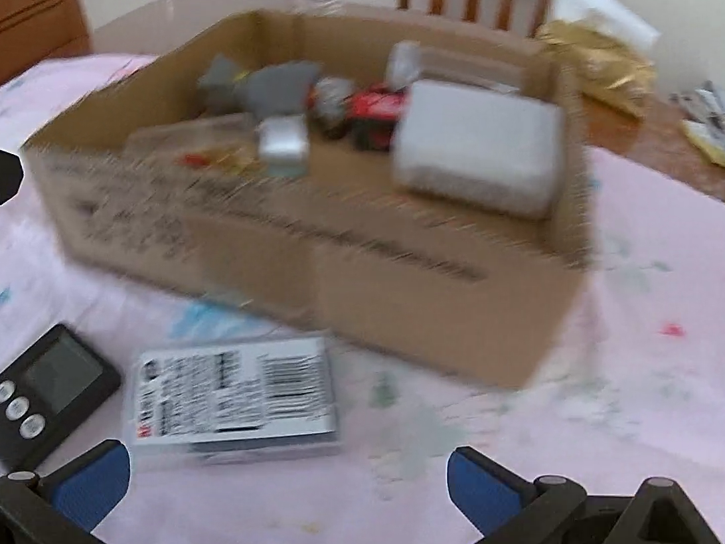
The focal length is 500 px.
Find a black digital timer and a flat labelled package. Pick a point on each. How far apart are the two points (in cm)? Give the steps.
Black digital timer: pixel (44, 386), depth: about 19.9 cm
Flat labelled package: pixel (236, 400), depth: about 19.1 cm
Gap across the image: about 8.8 cm
Depth gap = 19.9 - 19.1 = 0.8 cm
Straight-line distance = sqrt(gap across the image^2 + depth gap^2) = sqrt(8.8^2 + 0.8^2) = 8.8 cm
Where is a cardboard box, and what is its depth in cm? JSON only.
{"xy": [307, 256], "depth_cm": 18.2}
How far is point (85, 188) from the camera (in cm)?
20.3
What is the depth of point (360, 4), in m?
0.57
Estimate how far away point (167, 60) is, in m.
0.27
